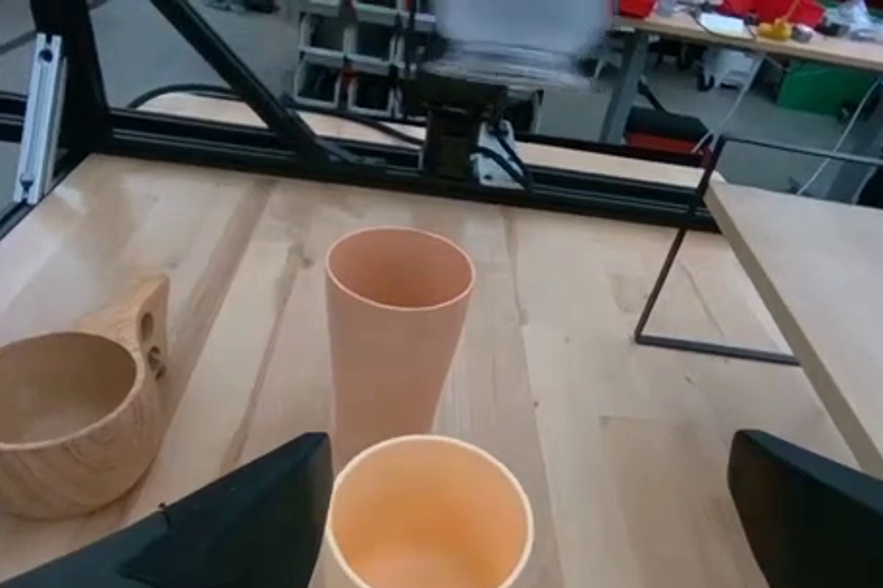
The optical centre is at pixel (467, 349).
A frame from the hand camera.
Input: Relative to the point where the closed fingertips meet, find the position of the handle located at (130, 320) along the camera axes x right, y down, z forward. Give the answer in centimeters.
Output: -20.4, -3.6, 24.3
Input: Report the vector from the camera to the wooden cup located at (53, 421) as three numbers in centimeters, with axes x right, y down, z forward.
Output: -23.9, 4.0, 35.4
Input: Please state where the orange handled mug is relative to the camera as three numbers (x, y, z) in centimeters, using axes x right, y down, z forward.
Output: -2.0, 9.3, 31.6
